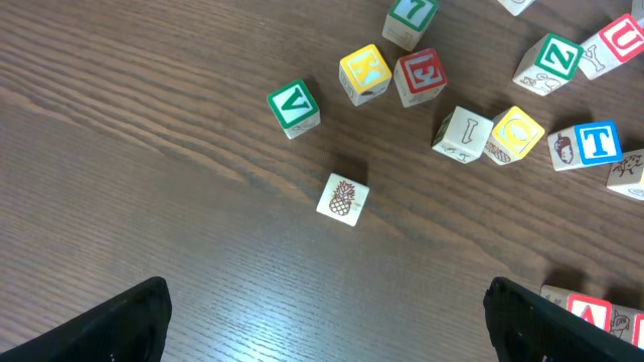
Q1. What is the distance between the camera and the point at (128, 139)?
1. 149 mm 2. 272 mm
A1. 2

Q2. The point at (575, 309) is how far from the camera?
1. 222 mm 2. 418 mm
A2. 1

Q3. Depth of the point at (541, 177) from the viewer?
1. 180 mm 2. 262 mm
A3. 2

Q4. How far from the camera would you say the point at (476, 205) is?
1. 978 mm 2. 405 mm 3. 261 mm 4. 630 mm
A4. 3

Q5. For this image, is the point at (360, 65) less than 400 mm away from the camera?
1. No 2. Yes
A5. 2

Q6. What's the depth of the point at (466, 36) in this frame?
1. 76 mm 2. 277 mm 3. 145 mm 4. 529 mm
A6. 2

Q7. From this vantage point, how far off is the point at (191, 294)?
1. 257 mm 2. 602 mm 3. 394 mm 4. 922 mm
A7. 1

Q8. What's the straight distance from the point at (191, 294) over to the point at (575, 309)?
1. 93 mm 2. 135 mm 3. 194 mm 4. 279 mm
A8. 4

